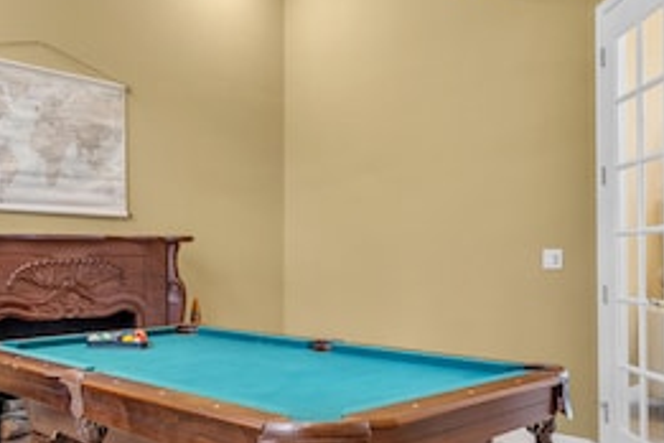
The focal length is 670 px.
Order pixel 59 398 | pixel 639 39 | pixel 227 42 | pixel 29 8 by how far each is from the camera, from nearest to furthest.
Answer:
pixel 59 398 < pixel 639 39 < pixel 29 8 < pixel 227 42

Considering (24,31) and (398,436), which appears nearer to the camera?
(398,436)

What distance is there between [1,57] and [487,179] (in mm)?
3009

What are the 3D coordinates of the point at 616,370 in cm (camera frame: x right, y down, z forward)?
(153, 81, 356)

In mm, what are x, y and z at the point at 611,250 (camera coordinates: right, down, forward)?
(1496, 171, 3616)

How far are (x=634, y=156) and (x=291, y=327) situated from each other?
2890 millimetres

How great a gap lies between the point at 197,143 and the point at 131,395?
11.0ft

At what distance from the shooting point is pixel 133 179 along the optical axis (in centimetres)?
451

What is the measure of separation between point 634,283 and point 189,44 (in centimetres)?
337

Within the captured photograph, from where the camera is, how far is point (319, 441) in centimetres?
135

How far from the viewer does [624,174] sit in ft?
11.7

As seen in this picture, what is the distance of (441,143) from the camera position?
4554 millimetres

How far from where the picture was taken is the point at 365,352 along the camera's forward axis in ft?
8.42

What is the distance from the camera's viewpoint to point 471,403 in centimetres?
171

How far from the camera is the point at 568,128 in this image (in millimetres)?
3962

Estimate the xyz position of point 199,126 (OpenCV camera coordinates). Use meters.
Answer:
(-0.98, -0.68, 4.96)

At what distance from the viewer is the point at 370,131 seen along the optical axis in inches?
195

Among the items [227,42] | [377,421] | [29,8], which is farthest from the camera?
[227,42]

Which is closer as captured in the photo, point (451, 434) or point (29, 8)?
point (451, 434)

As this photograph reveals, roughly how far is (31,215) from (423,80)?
8.81ft

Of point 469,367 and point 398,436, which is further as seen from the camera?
point 469,367

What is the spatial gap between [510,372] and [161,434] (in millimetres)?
1102

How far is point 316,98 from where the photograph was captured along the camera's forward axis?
17.5ft
